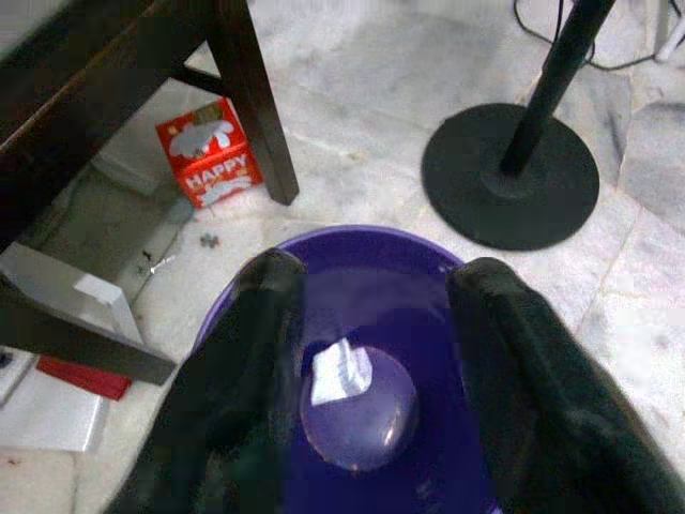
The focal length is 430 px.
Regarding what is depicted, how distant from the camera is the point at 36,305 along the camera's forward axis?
0.39m

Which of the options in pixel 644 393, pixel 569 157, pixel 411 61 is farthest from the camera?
pixel 411 61

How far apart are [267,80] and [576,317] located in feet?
1.85

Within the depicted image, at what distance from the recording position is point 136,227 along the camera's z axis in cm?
75.1

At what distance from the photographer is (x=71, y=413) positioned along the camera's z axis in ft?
2.08

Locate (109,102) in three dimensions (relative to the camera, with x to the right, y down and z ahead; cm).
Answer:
(-18.5, -12.2, 34.7)

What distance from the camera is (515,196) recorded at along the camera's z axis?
0.72m

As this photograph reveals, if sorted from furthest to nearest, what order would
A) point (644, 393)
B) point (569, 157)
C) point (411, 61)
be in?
point (411, 61) > point (569, 157) > point (644, 393)

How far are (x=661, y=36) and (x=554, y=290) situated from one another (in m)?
0.61

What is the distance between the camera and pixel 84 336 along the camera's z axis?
455mm

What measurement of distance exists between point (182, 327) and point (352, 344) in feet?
0.93

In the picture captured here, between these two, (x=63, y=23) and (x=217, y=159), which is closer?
(x=63, y=23)

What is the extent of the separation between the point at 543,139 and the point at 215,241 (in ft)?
1.98

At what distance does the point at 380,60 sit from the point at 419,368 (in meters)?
0.62

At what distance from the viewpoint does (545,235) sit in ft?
2.28

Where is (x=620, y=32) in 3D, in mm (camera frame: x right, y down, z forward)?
(570, -448, 865)

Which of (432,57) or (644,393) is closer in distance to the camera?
(644,393)

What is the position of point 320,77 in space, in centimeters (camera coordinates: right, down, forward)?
(-3.7, -35.3, 86.3)

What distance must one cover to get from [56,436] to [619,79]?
1.14 metres

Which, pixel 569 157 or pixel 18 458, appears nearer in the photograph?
pixel 18 458

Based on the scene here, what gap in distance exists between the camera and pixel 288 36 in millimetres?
912

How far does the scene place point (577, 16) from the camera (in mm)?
488

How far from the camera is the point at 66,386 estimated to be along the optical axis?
649mm
